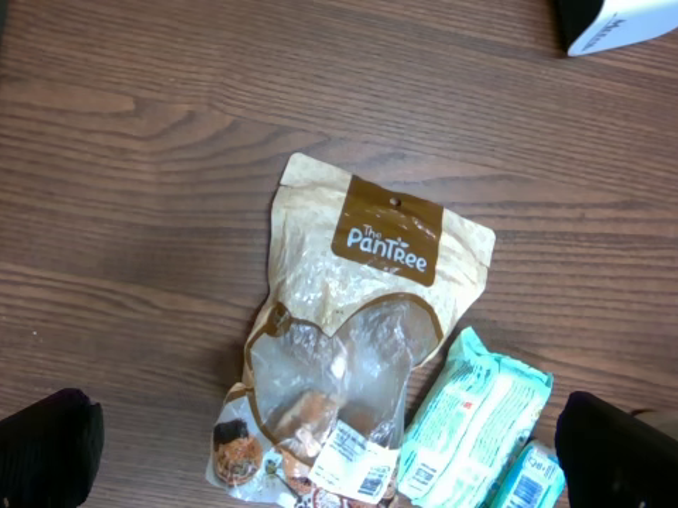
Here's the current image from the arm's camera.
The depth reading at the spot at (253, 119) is 30.9 cm.
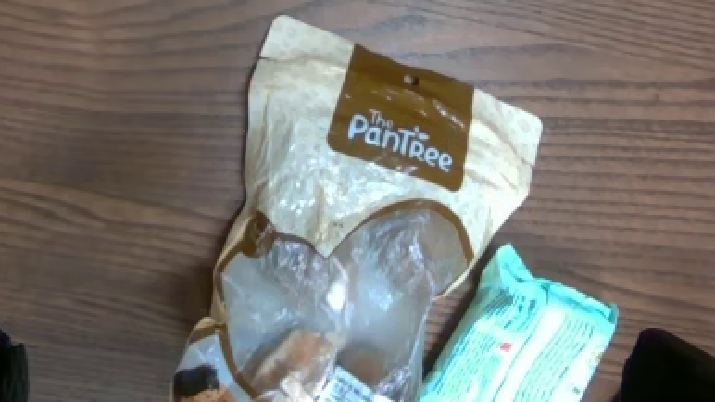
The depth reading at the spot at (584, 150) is 34.1 cm.
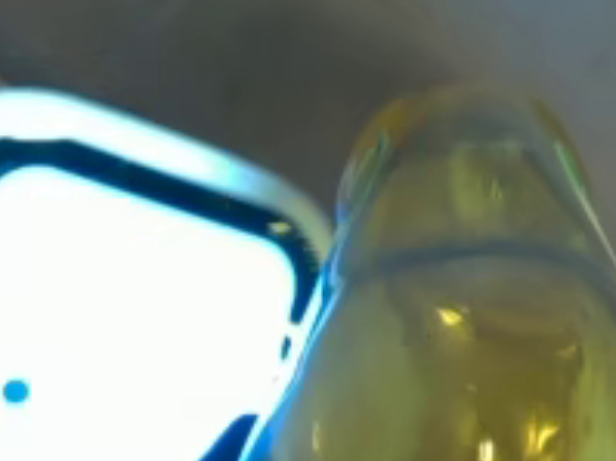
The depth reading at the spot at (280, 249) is 19.6 cm.
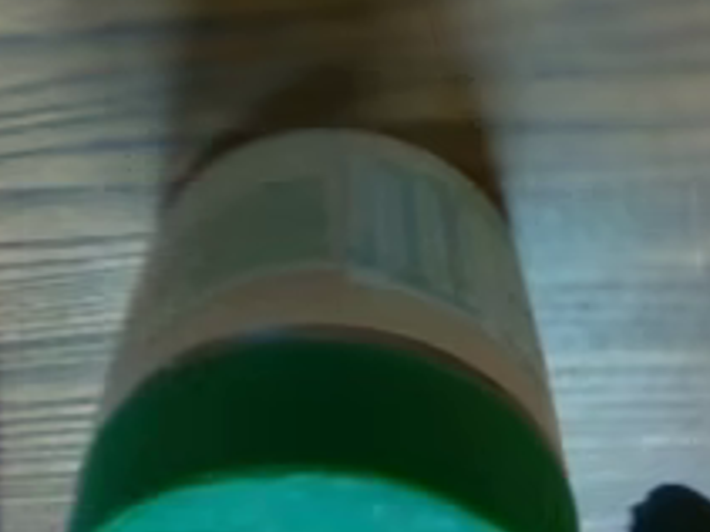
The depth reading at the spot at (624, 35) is 18.0 cm.
